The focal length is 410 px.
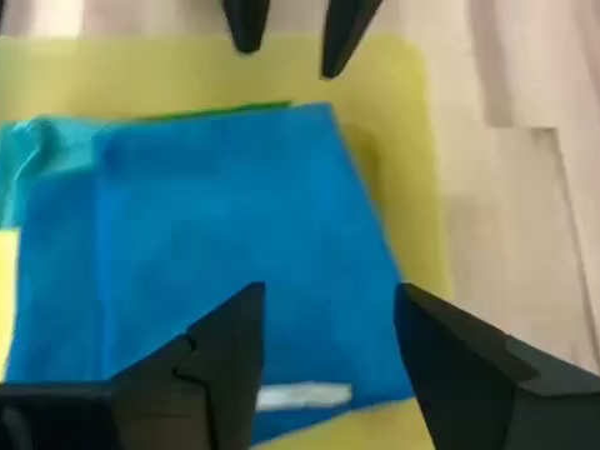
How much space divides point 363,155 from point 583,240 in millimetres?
136

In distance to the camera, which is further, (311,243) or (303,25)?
(303,25)

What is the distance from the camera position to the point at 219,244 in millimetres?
173

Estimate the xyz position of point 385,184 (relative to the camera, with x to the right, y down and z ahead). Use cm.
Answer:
(5.0, -2.4, 24.0)

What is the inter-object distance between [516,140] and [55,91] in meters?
0.289

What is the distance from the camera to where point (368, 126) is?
9.83 inches

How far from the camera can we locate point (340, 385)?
0.154 metres

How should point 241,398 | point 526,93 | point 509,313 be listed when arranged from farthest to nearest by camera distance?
point 526,93 > point 509,313 > point 241,398

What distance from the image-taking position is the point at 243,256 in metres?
0.171

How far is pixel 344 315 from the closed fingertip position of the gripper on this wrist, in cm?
5.9

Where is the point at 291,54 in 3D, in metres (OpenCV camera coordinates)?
(-0.005, -0.111, 0.263)

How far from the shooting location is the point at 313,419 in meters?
0.153

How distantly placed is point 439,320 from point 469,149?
7.68 inches

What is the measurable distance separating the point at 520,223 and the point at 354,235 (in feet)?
0.387

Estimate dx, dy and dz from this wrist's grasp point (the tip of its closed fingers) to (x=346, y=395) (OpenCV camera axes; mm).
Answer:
(9, 44, 42)

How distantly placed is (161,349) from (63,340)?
0.363 ft

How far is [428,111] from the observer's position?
25.4cm

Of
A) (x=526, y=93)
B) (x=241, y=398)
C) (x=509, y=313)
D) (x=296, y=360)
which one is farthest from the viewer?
(x=526, y=93)

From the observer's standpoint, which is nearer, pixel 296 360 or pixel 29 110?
pixel 296 360

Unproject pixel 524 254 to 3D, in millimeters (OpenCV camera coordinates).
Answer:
(127, 17, 230)

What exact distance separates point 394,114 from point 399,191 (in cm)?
5.1

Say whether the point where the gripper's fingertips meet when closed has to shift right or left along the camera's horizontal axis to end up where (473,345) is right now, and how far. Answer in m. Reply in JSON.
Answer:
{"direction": "right", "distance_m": 0.021}

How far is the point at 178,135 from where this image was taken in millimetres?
196

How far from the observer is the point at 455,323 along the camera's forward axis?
79mm

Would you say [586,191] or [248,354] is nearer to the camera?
[248,354]

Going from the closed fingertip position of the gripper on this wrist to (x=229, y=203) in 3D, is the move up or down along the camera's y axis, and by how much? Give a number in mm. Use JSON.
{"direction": "up", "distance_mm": 30}

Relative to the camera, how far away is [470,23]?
10.76 inches
